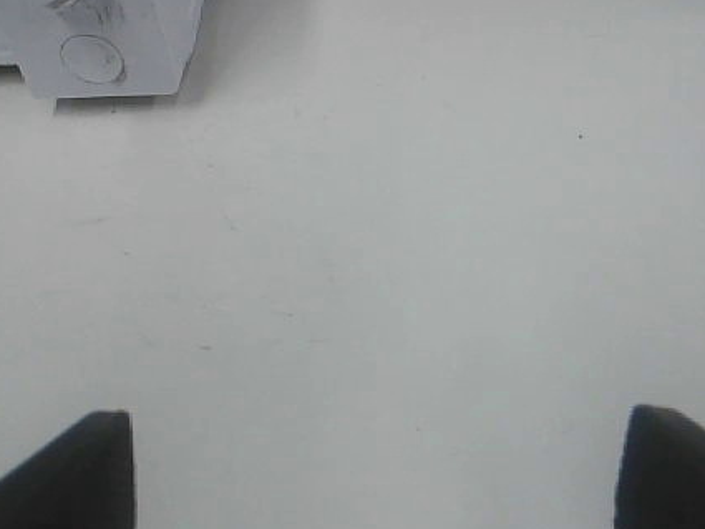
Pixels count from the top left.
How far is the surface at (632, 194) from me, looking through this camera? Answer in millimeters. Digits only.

475

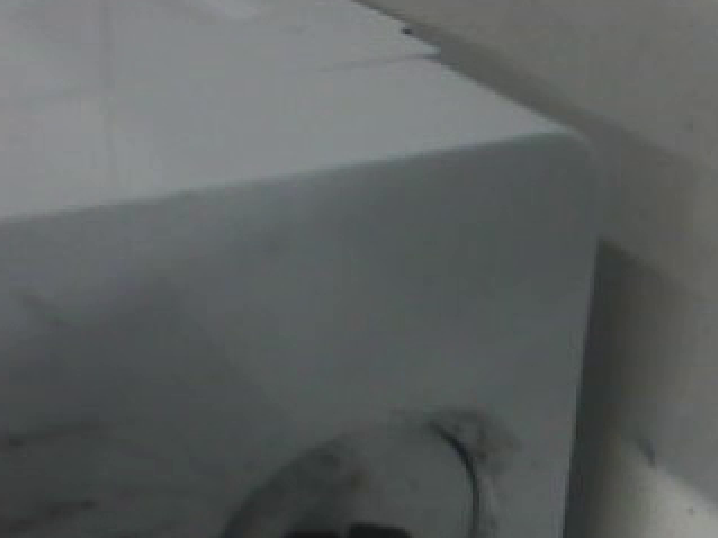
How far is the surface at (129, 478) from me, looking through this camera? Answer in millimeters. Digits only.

101

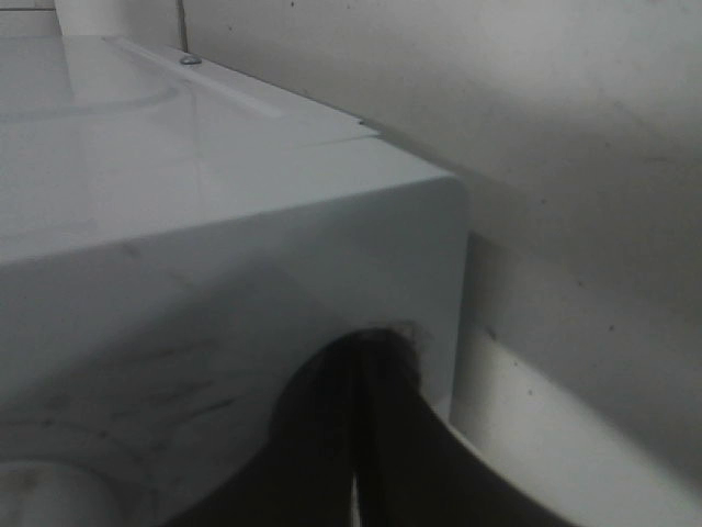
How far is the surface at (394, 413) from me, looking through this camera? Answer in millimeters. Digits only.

87

